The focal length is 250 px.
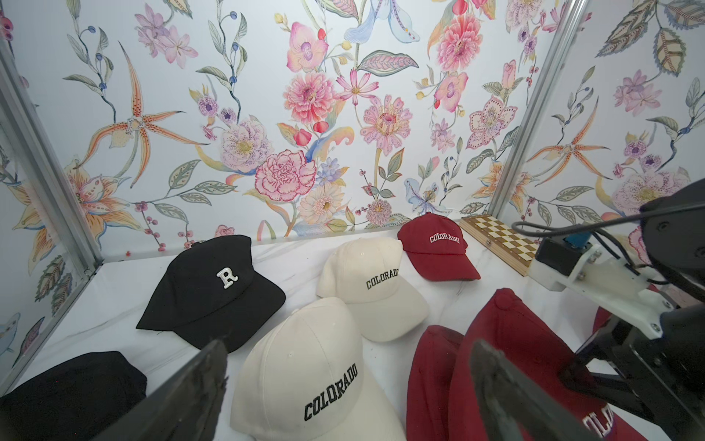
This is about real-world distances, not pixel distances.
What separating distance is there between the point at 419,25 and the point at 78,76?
2.271 ft

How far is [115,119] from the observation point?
481 millimetres

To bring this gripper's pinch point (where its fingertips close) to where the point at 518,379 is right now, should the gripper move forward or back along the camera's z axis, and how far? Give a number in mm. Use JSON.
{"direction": "back", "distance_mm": 23}

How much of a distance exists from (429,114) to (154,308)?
2.467 ft

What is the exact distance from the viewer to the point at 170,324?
417mm

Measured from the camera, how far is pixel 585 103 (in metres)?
0.669

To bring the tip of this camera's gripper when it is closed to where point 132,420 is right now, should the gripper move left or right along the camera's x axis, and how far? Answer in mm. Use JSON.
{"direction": "left", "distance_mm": 54}

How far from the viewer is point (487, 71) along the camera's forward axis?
27.41 inches

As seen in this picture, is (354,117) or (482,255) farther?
(482,255)

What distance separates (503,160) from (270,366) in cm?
91.2

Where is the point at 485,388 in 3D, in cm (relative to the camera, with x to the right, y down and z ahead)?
(4.7, 5.6, 8.5)

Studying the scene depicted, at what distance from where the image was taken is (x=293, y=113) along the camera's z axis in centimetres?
58.7

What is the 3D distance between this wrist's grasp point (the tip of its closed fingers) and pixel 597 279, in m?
0.238

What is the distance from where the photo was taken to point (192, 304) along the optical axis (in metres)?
0.431

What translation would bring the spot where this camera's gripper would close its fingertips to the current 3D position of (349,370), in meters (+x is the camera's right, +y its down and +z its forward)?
(-0.001, 0.149, 0.243)

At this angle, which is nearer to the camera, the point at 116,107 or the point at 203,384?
the point at 203,384

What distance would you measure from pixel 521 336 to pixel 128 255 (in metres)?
0.791

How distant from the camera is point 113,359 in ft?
1.010

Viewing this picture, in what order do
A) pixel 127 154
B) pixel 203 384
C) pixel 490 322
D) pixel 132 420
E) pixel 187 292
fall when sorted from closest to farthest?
pixel 132 420, pixel 203 384, pixel 490 322, pixel 187 292, pixel 127 154

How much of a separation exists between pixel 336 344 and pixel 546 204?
798 mm

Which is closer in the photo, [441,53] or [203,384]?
[203,384]

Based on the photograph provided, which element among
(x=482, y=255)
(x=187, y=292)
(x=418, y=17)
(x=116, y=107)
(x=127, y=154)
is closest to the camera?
(x=187, y=292)

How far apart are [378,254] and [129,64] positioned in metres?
0.573

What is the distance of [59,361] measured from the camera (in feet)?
1.208

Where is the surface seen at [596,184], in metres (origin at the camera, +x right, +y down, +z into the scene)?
(0.659, -0.075, 0.659)

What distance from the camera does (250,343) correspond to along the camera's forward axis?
0.416 meters

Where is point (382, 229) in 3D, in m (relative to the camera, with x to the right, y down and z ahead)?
(0.106, 0.045, 0.807)
